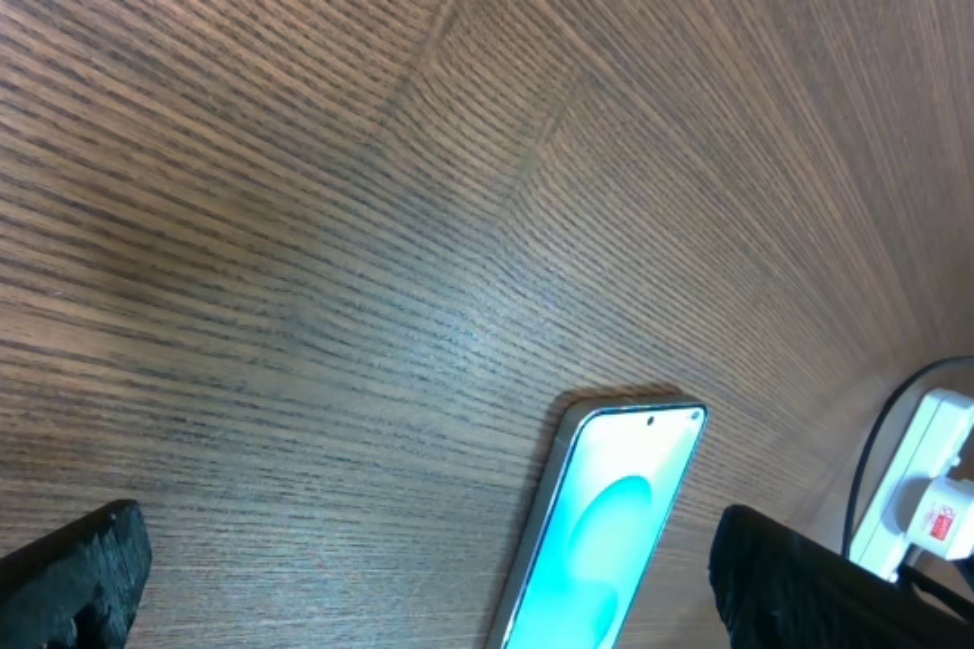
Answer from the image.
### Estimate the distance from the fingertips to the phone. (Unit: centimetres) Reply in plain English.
Straight-line range from the fingertips to the phone: 10.8 cm.

